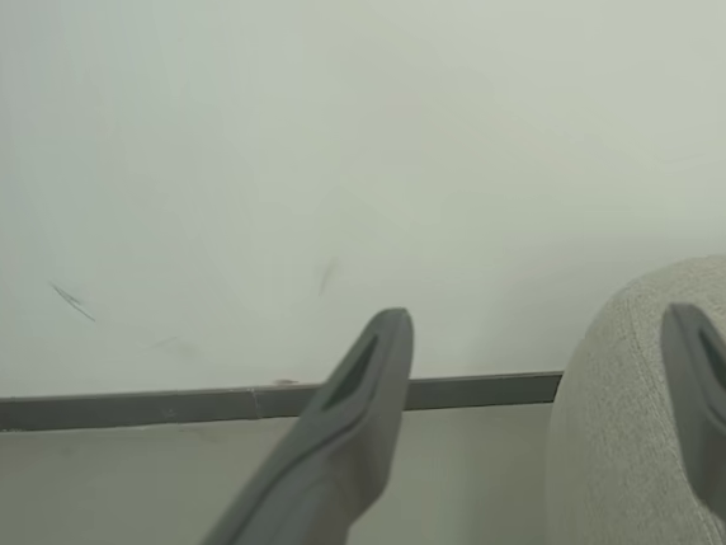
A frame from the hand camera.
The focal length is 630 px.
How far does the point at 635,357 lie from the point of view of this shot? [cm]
32.8 cm

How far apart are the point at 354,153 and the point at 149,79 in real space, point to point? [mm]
188 mm

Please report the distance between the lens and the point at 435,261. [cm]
69.1 cm

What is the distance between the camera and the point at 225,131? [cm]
63.7 cm

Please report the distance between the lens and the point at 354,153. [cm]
63.4 cm

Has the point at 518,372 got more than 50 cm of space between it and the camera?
Yes

